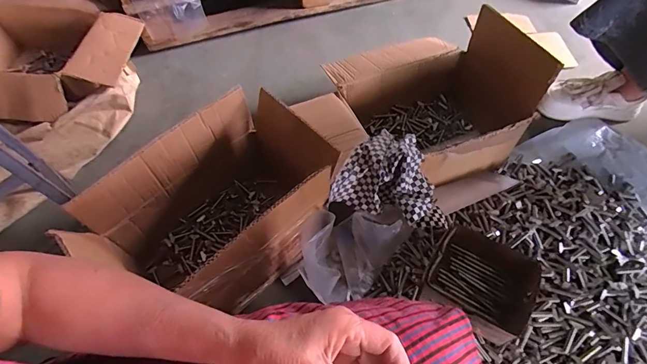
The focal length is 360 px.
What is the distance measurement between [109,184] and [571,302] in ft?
2.584

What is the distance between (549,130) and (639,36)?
260 millimetres

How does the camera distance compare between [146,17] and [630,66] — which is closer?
[630,66]

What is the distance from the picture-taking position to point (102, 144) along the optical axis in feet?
2.993

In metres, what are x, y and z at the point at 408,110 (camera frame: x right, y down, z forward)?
(0.215, -0.182, 0.910)

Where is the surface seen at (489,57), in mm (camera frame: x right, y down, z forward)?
(374, -281, 805)

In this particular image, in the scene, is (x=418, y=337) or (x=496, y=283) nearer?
(x=418, y=337)

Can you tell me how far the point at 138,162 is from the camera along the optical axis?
1.878 ft

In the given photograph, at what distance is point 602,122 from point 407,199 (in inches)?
26.88

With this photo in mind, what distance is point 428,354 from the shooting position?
0.332 m

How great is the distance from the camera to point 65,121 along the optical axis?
2.964ft

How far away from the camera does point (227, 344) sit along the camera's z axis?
0.259 metres

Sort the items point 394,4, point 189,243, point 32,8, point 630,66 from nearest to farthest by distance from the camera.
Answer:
point 189,243 < point 630,66 < point 32,8 < point 394,4

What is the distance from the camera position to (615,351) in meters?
0.606

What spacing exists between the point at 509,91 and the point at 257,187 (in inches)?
23.35

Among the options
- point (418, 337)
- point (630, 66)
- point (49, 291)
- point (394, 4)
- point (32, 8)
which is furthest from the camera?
point (394, 4)

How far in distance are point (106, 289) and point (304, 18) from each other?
1.132 meters

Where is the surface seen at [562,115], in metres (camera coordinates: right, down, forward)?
(0.626, -0.174, 0.940)

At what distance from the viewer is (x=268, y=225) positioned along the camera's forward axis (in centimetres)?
54.6

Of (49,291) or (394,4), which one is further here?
(394,4)

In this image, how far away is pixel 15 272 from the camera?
0.929ft

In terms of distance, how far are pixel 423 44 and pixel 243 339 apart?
85.0 centimetres

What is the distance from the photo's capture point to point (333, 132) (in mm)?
726
